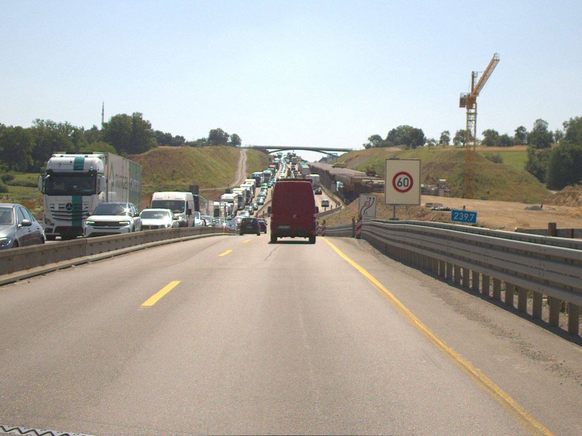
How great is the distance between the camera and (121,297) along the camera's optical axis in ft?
63.1

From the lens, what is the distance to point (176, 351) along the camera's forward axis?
41.4 ft

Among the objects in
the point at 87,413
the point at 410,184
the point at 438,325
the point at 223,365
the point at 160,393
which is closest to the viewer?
the point at 87,413

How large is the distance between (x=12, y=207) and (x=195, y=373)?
16.9 m

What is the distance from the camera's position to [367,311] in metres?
17.5

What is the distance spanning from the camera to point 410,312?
1747cm

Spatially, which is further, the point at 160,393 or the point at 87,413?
the point at 160,393

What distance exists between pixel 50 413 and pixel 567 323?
8.96m

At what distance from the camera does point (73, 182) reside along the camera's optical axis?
57.1 m

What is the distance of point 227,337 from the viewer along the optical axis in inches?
552

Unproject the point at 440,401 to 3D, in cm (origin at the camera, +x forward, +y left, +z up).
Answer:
(972, -117, -142)

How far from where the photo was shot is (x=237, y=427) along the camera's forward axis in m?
8.42

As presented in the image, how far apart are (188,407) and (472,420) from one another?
2.08 m

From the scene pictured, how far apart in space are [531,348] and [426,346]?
3.72ft

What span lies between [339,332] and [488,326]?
6.77ft

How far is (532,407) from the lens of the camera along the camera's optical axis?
9.55 m

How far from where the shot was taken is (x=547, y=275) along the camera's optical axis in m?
16.5

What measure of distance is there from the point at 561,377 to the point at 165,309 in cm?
736

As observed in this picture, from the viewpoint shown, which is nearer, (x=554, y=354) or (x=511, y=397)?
(x=511, y=397)

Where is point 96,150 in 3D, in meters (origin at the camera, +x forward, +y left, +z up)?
(58.32, 9.08, 3.12)

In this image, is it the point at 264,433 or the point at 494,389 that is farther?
the point at 494,389

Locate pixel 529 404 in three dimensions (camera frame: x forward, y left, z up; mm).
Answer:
(9794, -1875, -1456)

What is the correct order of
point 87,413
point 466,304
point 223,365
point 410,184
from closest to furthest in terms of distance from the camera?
point 87,413
point 223,365
point 466,304
point 410,184
